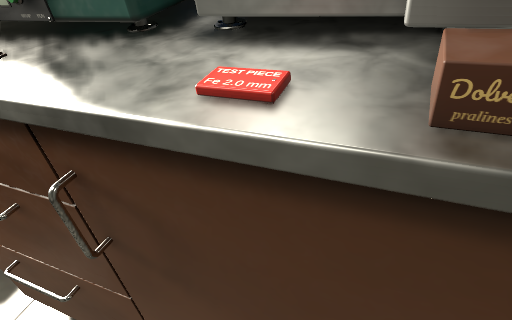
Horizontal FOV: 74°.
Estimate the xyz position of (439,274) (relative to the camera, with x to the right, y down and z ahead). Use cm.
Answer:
(16.7, 10.4, 30.8)

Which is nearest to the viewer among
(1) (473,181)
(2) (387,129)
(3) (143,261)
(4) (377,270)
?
(1) (473,181)

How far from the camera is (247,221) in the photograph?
1.237 ft

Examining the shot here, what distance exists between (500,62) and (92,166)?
438 mm

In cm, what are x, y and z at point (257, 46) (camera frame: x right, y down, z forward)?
(0.2, -14.8, 44.0)

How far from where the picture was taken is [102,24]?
631mm

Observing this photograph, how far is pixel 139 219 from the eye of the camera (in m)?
0.477

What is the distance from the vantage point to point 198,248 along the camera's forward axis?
0.458 meters

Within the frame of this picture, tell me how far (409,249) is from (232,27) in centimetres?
38.9

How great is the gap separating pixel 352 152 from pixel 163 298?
518mm

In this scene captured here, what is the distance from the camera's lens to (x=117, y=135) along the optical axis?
0.347 metres

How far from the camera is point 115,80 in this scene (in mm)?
400

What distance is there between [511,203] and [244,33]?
1.279 feet

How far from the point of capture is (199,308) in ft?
1.910

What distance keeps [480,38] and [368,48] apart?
0.156m

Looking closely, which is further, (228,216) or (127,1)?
(127,1)

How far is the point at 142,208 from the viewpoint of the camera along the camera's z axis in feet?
1.492

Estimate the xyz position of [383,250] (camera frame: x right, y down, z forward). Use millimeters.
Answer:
(120, 85, 318)

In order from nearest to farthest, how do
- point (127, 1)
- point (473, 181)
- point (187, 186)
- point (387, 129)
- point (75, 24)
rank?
1. point (473, 181)
2. point (387, 129)
3. point (187, 186)
4. point (127, 1)
5. point (75, 24)

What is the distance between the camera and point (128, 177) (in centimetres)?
42.2

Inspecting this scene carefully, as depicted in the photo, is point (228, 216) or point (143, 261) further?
point (143, 261)

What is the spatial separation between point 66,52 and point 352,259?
49.6 cm

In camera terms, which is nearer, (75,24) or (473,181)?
(473,181)
